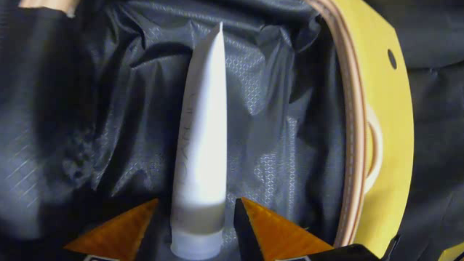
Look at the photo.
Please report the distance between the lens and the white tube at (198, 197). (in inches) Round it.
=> roughly 5 in
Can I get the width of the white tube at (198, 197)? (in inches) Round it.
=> roughly 1 in
